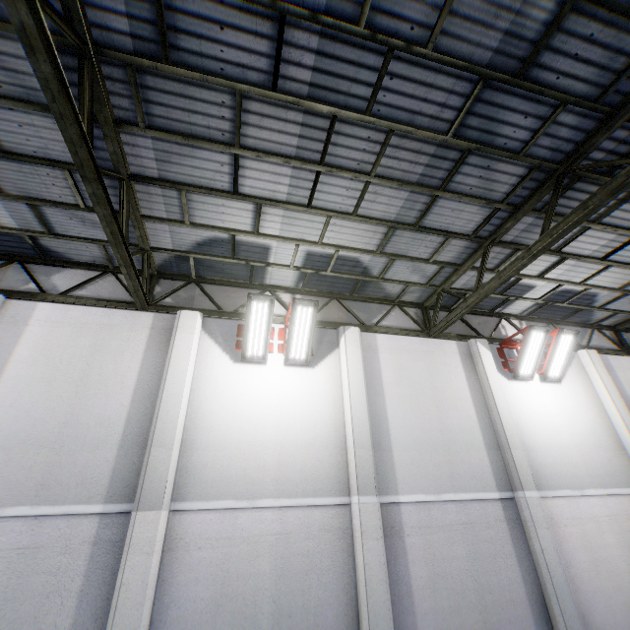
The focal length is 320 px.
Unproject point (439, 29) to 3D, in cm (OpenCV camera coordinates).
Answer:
(155, -357, 393)

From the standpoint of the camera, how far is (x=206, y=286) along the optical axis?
320 inches

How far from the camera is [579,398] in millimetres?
9258

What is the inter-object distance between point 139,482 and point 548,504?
8.92 m

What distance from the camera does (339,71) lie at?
14.3 feet

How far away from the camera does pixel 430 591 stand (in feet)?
19.6

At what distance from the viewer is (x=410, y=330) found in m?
8.96

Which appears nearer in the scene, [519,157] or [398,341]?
[519,157]

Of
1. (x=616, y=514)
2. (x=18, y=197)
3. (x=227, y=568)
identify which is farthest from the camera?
(x=616, y=514)

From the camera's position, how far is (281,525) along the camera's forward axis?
5.92 m

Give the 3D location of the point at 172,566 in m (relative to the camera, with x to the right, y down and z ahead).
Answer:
(-2.38, 4.20, 5.27)

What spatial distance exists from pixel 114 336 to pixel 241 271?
319 cm

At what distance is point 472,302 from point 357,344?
2.89 metres

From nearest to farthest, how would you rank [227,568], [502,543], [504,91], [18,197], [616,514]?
[504,91] → [227,568] → [18,197] → [502,543] → [616,514]

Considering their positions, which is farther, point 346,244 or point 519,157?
point 346,244

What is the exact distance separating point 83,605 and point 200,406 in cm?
330

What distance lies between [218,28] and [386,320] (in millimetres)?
7112

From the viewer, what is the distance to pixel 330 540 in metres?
5.99

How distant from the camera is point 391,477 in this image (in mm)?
6836

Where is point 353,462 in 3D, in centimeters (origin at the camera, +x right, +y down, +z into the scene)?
(82, 309, 661)

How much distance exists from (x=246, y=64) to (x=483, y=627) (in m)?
10.2

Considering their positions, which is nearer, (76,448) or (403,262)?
(76,448)

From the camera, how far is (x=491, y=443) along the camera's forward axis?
7.84 m
